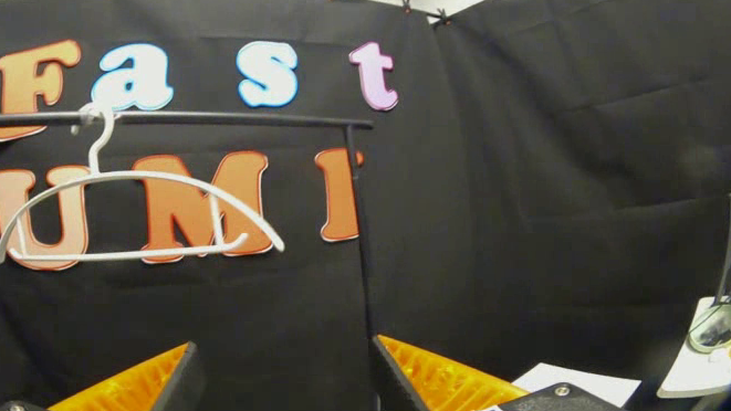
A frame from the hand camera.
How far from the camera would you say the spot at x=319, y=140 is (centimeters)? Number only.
101
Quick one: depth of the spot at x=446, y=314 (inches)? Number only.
50
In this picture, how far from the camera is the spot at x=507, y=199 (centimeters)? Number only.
124
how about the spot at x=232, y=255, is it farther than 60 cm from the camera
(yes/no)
Yes.
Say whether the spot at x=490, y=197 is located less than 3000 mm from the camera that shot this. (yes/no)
Yes.
